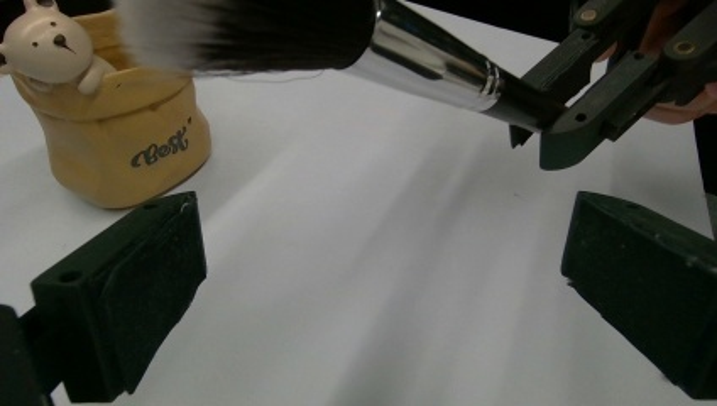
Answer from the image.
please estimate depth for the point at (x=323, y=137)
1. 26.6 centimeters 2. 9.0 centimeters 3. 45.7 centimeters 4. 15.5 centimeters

1

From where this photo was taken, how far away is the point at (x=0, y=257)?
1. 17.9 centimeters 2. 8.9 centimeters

1

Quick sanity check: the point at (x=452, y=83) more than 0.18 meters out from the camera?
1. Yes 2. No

2

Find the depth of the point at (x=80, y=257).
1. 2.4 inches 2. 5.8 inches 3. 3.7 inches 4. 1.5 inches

1

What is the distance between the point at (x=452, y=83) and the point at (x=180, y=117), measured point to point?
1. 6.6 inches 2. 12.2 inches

1

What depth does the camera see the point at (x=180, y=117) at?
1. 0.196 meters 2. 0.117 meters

1

